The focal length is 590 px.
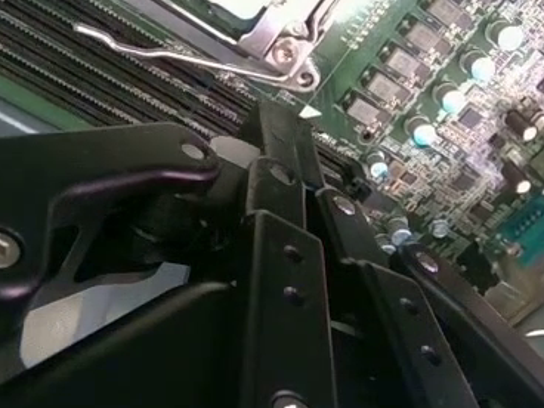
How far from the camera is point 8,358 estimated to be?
69 mm

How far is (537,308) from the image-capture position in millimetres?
227

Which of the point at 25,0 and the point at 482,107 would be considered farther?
the point at 482,107

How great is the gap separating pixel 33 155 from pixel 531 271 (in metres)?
0.205

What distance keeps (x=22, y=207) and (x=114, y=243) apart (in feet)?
0.098

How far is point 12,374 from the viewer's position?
0.067 metres

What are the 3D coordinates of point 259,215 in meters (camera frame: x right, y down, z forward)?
(-0.002, 0.002, 0.099)

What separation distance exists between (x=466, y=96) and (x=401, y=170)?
1.39 inches

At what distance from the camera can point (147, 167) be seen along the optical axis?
9.9 centimetres

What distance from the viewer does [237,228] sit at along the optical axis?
0.104 m

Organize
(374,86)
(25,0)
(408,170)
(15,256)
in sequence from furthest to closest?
1. (408,170)
2. (374,86)
3. (25,0)
4. (15,256)

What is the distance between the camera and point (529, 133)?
208mm

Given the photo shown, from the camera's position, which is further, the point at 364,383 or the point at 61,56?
the point at 61,56

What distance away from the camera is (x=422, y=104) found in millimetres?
211

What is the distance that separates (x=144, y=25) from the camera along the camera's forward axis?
7.35 inches

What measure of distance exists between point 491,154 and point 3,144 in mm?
186

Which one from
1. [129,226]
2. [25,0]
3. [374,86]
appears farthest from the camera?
[374,86]

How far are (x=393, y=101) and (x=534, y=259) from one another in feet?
0.287

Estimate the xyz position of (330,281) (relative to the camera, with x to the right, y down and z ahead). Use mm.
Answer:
(10, 14, 108)

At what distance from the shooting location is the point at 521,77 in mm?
208

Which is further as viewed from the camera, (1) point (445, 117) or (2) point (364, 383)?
(1) point (445, 117)

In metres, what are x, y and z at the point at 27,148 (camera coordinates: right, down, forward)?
(-0.037, -0.008, 0.087)

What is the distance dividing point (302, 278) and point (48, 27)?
13.9 centimetres
